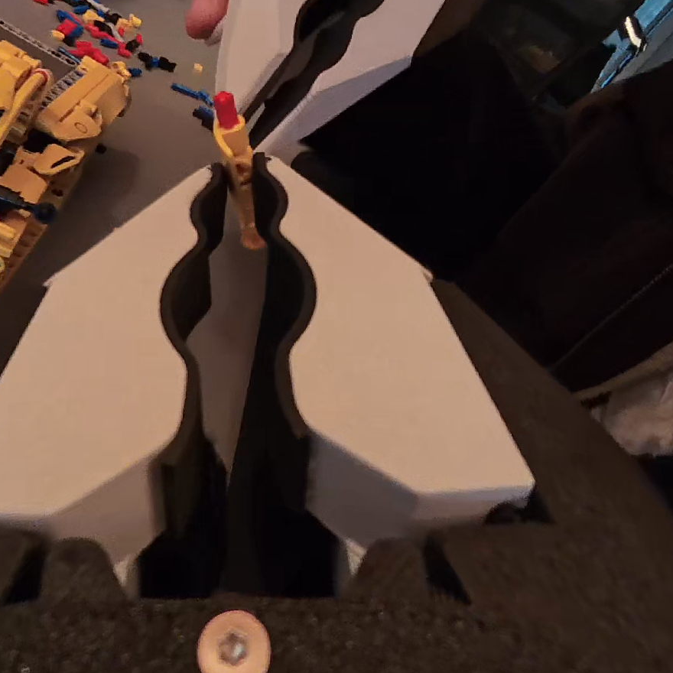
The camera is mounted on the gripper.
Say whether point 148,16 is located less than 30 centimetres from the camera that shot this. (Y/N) N
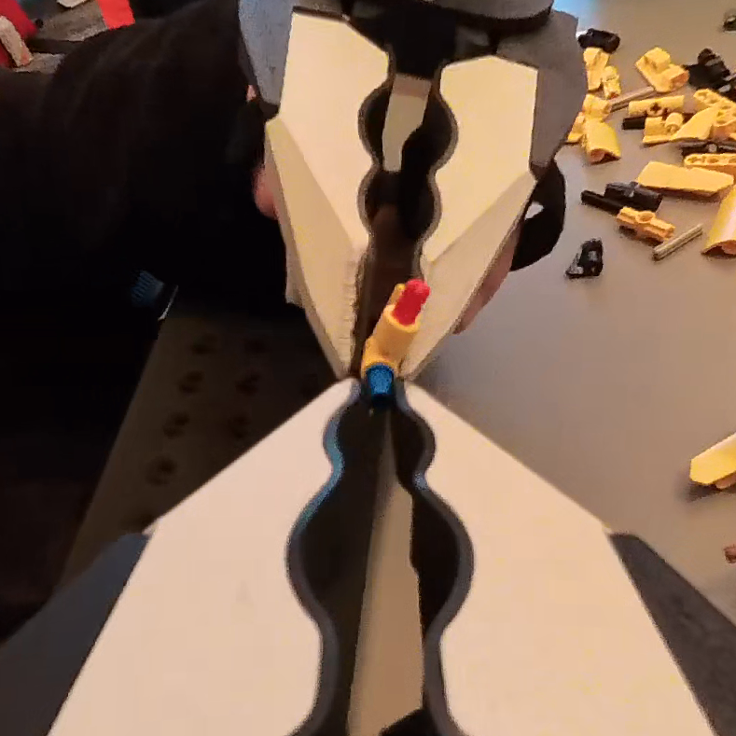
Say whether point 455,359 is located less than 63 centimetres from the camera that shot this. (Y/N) Y
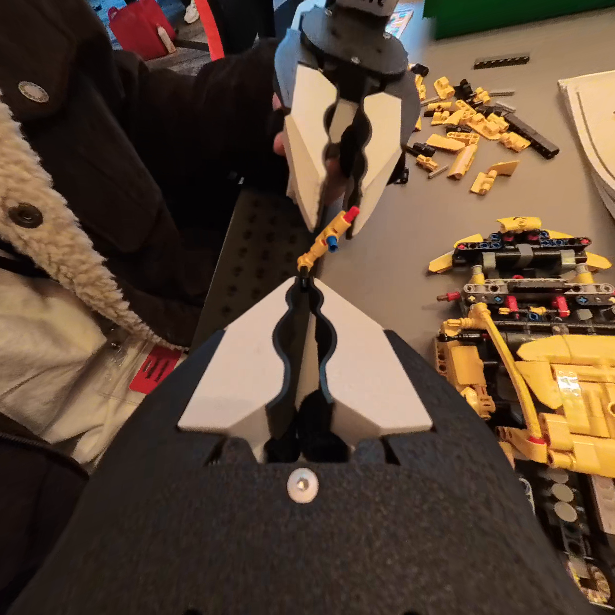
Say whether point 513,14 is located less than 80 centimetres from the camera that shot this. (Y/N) Y
